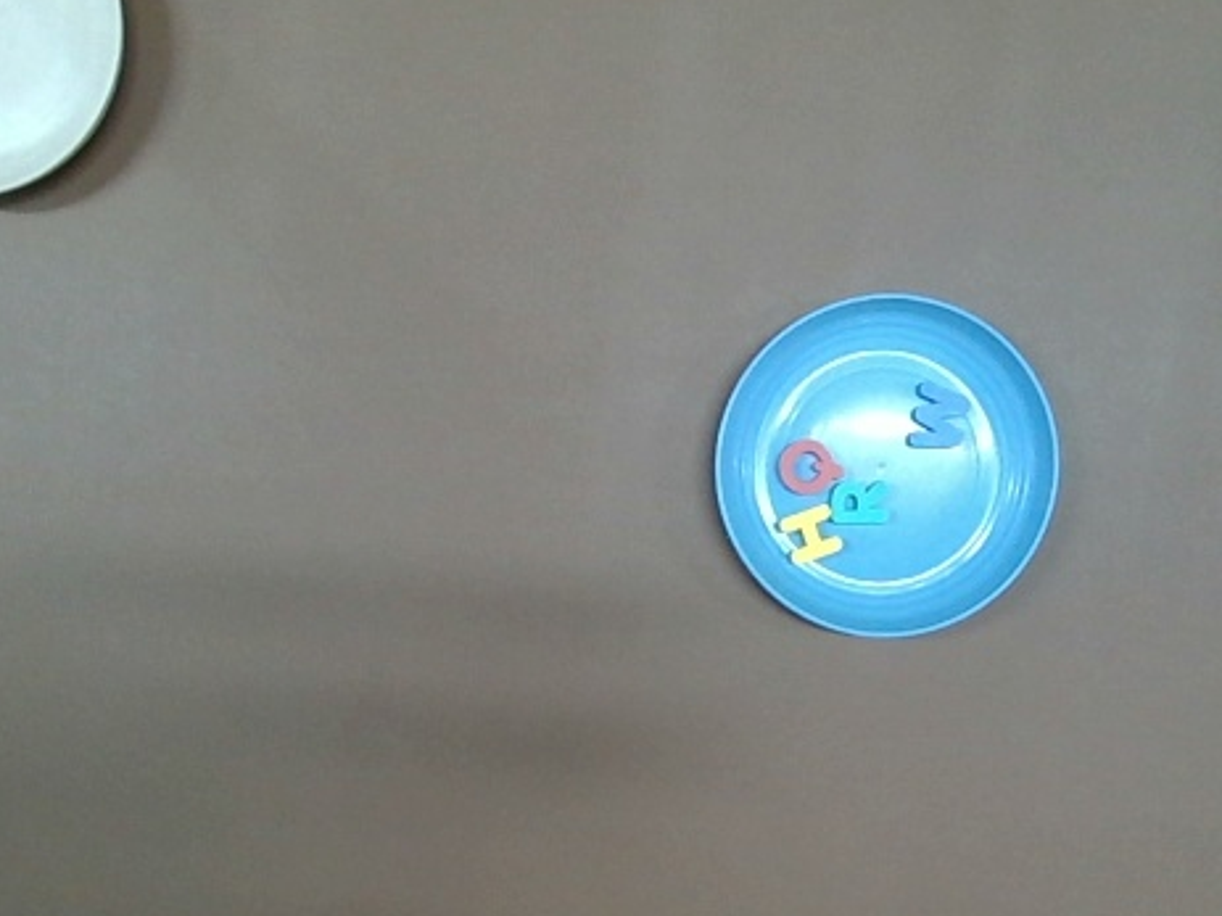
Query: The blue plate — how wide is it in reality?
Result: 0.197 meters
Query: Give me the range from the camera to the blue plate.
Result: 0.607 meters
